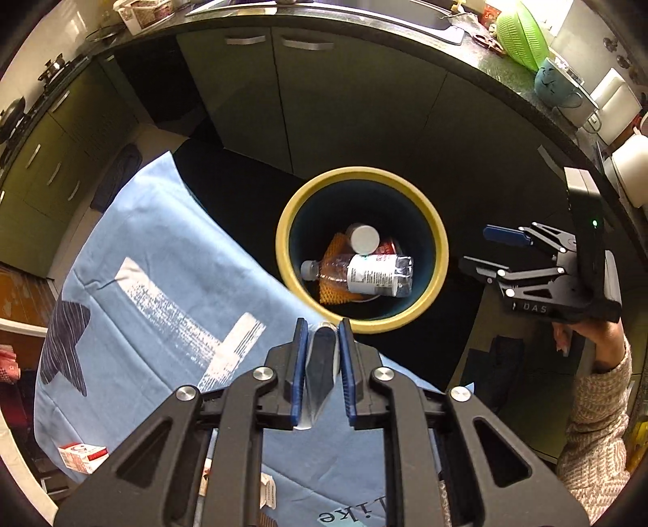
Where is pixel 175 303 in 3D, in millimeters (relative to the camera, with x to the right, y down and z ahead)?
(-166, 43, 246)

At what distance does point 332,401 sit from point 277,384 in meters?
0.179

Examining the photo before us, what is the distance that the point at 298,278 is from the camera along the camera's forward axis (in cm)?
33.0

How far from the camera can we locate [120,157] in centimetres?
116.7

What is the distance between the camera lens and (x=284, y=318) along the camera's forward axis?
0.244 meters

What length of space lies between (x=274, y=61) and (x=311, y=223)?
0.472 meters

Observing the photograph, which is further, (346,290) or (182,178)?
(182,178)

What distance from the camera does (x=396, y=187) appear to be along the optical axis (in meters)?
0.346

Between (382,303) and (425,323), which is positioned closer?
(382,303)

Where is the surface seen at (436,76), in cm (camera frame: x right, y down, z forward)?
(21.8, -35.8, 33.2)

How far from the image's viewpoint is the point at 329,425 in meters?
0.216

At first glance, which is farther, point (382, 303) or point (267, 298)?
point (382, 303)

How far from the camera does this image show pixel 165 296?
247mm

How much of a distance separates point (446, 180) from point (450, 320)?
23.16 inches

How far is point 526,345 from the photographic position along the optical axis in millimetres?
892

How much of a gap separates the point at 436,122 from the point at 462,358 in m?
0.908

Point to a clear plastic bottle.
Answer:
[365, 275]

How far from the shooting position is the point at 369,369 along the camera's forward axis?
81mm
